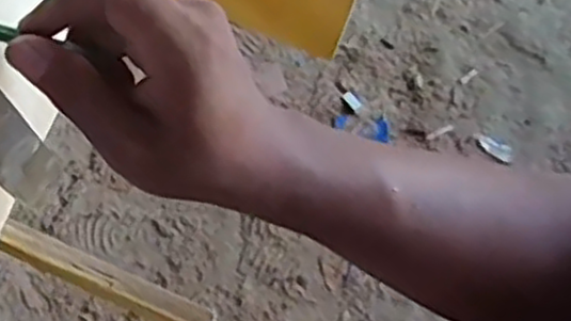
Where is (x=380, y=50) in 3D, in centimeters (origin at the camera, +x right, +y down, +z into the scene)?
(20.2, -24.2, 173.7)

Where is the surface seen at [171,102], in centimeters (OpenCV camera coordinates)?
(-4.8, -2.4, 32.3)

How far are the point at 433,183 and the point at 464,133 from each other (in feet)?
4.36

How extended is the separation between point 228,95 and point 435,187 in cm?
13.4

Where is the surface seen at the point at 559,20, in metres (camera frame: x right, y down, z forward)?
(0.576, -0.303, 1.765)

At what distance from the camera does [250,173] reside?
1.172ft

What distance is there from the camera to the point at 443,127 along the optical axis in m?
1.71

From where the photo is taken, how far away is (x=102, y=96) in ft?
1.08

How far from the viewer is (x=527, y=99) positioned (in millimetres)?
1720

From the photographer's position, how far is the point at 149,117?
13.05 inches

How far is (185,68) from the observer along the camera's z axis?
0.32m

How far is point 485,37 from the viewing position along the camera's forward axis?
1.75 m

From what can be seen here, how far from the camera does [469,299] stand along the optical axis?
0.45 meters

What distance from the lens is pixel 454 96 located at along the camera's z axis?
67.99 inches

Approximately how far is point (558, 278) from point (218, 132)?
0.20 meters

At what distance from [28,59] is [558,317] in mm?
305
